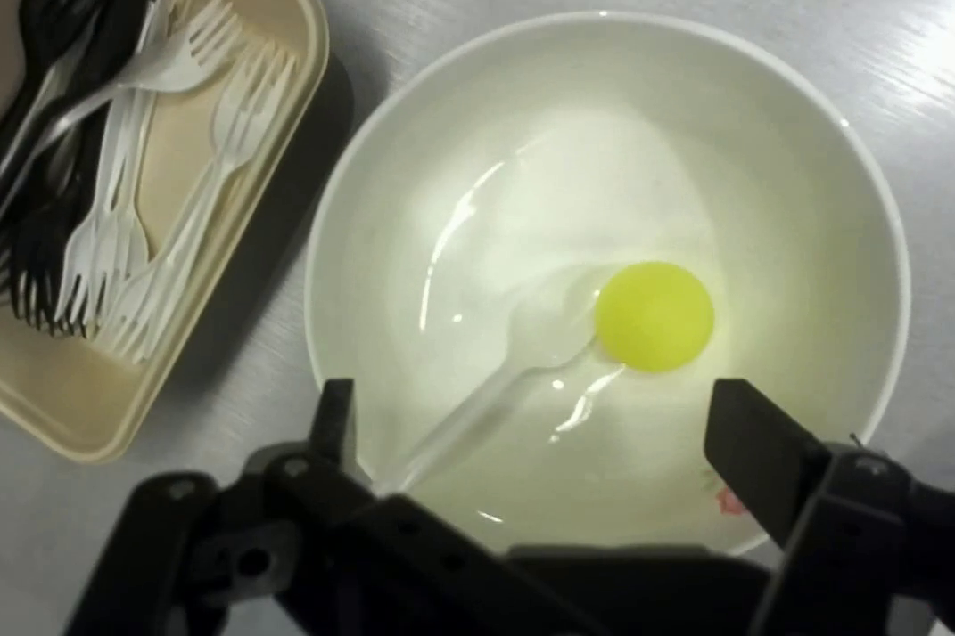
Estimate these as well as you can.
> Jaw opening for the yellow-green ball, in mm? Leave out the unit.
40
